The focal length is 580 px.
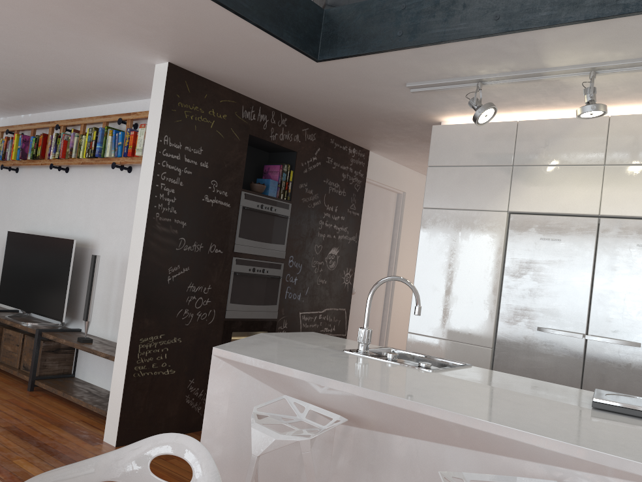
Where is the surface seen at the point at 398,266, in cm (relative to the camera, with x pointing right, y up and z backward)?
(85, -28, -637)

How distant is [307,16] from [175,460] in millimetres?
2776

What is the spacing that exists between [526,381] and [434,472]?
802 millimetres

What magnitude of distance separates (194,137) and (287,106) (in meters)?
0.86

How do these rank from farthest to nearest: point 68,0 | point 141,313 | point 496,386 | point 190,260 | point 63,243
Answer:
point 63,243
point 190,260
point 141,313
point 68,0
point 496,386

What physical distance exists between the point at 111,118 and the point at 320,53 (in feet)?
7.45

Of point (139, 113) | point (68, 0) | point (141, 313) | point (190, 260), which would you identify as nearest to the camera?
point (68, 0)

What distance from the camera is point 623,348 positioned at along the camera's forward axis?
3.37m

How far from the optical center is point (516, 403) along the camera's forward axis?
6.99 feet

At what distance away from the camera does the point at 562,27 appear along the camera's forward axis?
262 cm

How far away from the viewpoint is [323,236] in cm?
524

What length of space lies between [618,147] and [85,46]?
3.37 meters

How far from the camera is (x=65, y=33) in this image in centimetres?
351

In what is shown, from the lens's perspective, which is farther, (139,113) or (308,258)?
(308,258)

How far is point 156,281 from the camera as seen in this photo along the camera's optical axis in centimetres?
383

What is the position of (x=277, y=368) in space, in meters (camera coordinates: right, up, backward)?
(-0.18, -0.53, -2.42)

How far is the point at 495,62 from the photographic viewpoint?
3.11 metres

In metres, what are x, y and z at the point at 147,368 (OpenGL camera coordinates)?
(-1.15, -0.84, -3.82)

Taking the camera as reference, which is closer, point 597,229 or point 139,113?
point 597,229

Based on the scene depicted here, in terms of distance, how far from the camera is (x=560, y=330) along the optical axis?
359cm

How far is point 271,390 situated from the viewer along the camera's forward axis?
251cm

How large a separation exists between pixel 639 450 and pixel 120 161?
4133 mm

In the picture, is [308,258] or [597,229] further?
[308,258]
